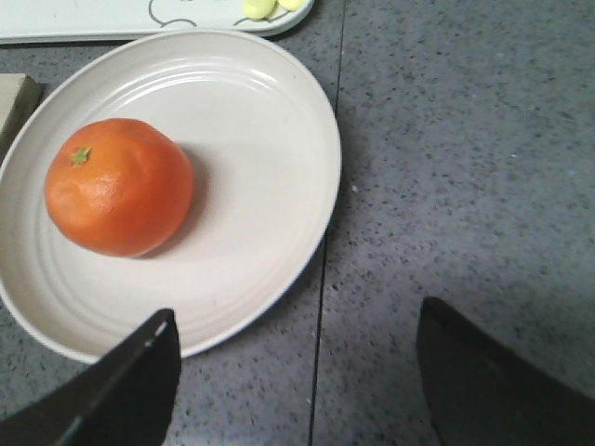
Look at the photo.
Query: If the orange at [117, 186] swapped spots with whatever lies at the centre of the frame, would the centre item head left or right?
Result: left
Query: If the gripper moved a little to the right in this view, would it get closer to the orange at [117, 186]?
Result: no
